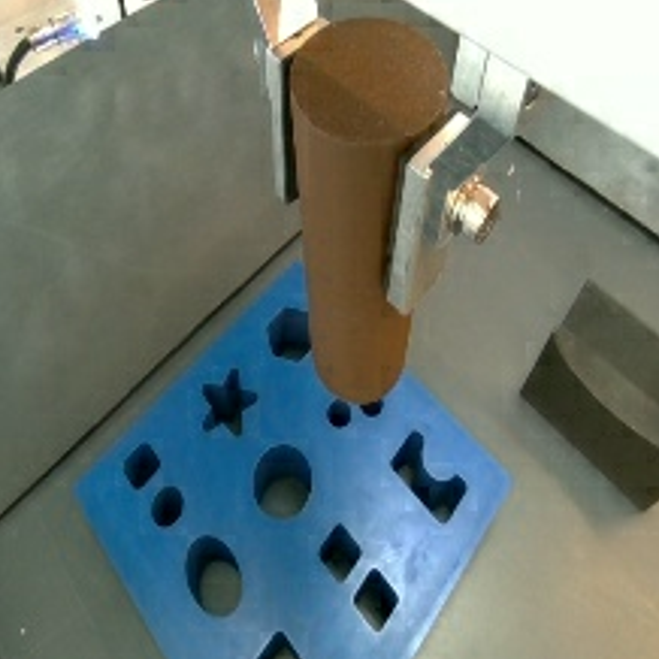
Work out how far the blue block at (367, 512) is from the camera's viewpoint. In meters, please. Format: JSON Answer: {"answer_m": 0.336}
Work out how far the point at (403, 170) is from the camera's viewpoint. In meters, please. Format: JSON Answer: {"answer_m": 0.116}
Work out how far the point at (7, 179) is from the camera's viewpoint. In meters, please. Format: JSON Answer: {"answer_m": 0.354}
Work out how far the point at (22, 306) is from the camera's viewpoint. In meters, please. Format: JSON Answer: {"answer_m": 0.367}
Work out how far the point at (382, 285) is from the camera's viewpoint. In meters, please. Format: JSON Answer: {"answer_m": 0.148}
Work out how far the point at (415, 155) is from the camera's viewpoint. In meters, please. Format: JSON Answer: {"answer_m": 0.113}
